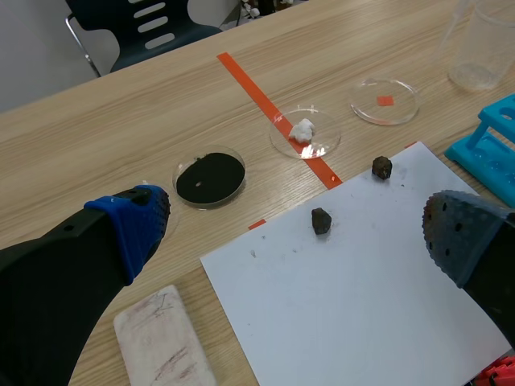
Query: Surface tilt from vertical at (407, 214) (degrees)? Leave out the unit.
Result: 89
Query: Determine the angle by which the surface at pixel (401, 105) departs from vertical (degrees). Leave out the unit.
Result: 89
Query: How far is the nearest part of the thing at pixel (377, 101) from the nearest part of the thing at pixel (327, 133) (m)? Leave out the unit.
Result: 0.034
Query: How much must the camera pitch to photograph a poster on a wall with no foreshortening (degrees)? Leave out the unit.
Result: 56
